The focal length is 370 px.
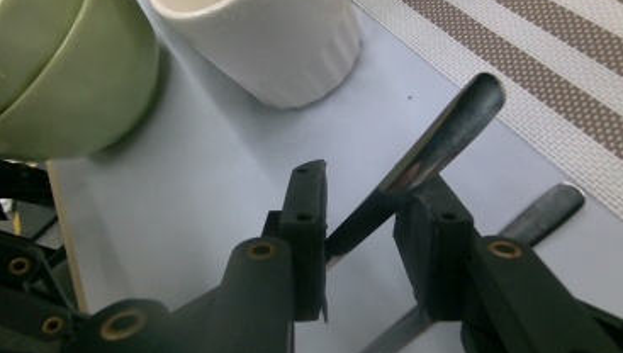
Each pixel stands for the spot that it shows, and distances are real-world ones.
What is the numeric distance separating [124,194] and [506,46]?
19.8cm

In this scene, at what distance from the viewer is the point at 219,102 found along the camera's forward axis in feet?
0.642

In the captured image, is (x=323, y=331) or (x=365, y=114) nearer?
(x=323, y=331)

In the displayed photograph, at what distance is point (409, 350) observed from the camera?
12.1 centimetres

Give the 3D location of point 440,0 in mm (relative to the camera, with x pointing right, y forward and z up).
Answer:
(57, 157, 77)

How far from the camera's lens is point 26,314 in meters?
0.133

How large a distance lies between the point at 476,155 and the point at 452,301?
0.070 metres

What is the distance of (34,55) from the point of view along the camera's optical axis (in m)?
0.147

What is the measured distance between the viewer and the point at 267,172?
16.8cm

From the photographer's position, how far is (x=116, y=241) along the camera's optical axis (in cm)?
19.6

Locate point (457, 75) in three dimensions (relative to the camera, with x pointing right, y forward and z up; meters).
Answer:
(0.058, 0.143, 0.040)

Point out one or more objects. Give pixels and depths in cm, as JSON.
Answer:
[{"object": "cup", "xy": [260, 24], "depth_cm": 12.0}, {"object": "bowl", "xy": [55, 63], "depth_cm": 15.1}, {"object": "mat", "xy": [617, 75], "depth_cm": 11.8}]

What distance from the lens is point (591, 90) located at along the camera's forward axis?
0.120 m

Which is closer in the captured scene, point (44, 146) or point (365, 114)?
point (365, 114)

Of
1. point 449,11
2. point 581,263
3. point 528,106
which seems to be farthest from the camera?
point 449,11

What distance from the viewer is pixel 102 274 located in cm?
19.3

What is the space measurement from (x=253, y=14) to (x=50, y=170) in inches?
7.94

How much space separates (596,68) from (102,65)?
199 millimetres
